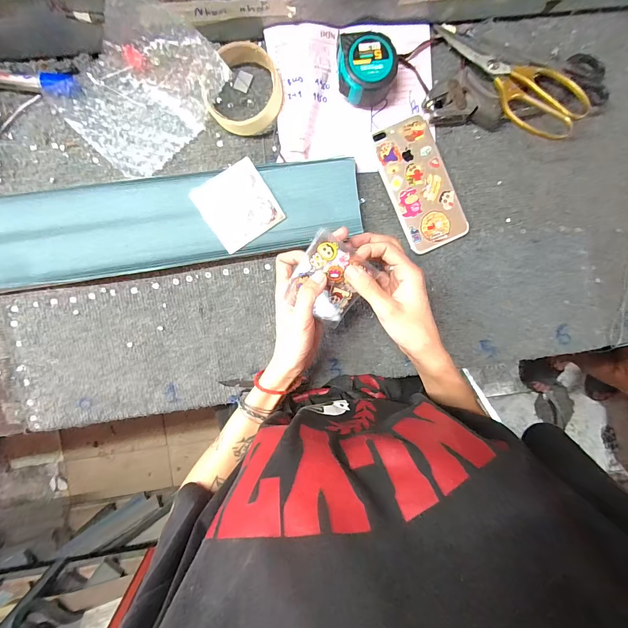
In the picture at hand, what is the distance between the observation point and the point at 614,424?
1360 mm

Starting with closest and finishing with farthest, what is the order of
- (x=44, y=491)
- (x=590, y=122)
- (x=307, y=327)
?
1. (x=307, y=327)
2. (x=590, y=122)
3. (x=44, y=491)

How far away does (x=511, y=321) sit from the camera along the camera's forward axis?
41.4 cm

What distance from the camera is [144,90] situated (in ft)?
1.185

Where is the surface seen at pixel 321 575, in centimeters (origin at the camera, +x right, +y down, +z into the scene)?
(0.4, 13.0, 15.9)

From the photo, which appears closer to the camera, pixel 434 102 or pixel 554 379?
pixel 434 102

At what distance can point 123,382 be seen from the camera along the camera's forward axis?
15.07 inches

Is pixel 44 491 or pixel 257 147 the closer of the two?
pixel 257 147

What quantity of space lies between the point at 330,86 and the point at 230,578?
464mm

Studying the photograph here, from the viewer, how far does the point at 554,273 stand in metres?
0.407

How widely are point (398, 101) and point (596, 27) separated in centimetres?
27.0

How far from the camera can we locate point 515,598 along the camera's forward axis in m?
0.155

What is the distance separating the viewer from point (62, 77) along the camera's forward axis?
1.128 ft

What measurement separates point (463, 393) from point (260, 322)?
235mm

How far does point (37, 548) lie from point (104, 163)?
4.485 ft

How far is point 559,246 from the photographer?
1.340 ft

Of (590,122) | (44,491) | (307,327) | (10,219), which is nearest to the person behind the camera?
(307,327)

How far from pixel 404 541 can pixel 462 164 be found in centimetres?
40.4

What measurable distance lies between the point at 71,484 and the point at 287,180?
60.30 inches

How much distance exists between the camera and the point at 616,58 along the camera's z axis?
40.4 centimetres

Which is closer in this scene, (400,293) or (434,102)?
(400,293)

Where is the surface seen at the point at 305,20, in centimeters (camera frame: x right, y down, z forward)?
(-0.9, -32.4, 35.6)

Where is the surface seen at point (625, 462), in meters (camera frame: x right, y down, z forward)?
(1.302, 0.619, 1.345)
